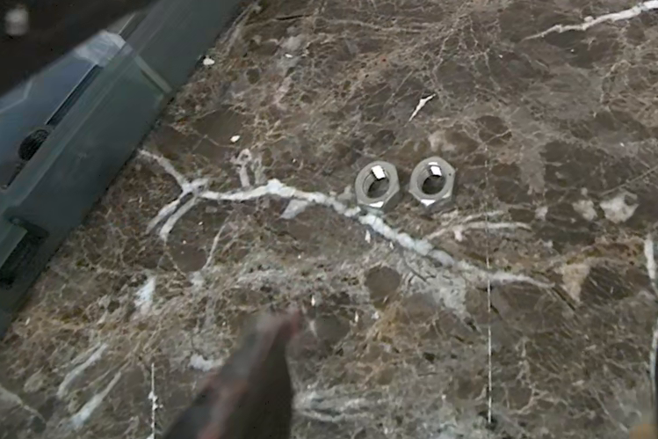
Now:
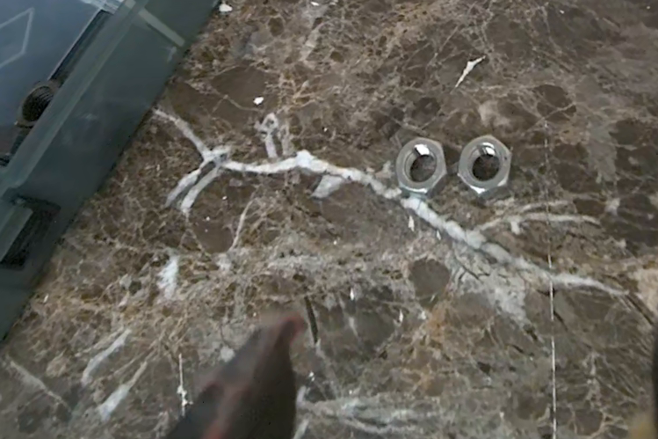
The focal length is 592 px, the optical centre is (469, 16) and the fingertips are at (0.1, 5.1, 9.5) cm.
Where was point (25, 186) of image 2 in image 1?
[22, 207]
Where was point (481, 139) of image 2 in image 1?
[429, 160]
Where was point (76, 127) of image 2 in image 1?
[68, 162]
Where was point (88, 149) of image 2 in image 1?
[77, 184]
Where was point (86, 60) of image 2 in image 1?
[80, 105]
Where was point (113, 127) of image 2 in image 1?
[101, 164]
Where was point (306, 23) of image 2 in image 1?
[280, 72]
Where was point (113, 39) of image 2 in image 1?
[106, 85]
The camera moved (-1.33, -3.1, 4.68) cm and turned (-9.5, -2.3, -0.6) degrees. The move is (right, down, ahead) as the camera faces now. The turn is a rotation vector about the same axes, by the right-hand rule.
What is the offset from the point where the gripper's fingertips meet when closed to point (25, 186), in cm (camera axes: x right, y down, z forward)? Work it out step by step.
In image 1: (22, 207)
Lens distortion: small
Without the rotation = (22, 207) rotated by (9.5, 2.3, 0.6) degrees = (72, 95)
Shift in y = 95 - 186 = -91 px
Pixels from centre = 95 - 16 = 79 px
Depth = (focal length * move down - pixels from centre * move ahead) / shift = (592 * (-3.1) - 79 * 4.68) / (-91) = (-1835.2 - 369.72) / (-91) = -2204.92 / (-91) = 24.2 cm
Right of the camera ≈ -18.2 cm
Down from the camera ≈ 6.5 cm
Offset = (right, down, depth) - fingertips = (-18.2, 6.5, 24.2) - (0.1, 5.1, 9.5) = (-18.3, 1.4, 14.7) cm
Between the fingers? no
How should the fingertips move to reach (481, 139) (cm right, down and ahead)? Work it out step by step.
In image 1: (429, 160)
Lens distortion: small
Without the rotation = (429, 160) rotated by (9.5, 2.3, 0.6) degrees = (453, 59)
Shift in y = 59 - 139 = -80 px
Pixels from centre = 59 - 16 = 43 px
Depth = (focal length * move down - pixels from centre * move ahead) / shift = (592 * (-3.1) - 43 * 4.68) / (-80) = (-1835.2 - 201.24) / (-80) = -2036.44 / (-80) = 25.5 cm
Right of the camera ≈ 0.5 cm
Down from the camera ≈ 4.9 cm
Offset = (right, down, depth) - fingertips = (0.5, 4.9, 25.5) - (0.1, 5.1, 9.5) = (0.4, -0.2, 16.0) cm
Between the fingers? no
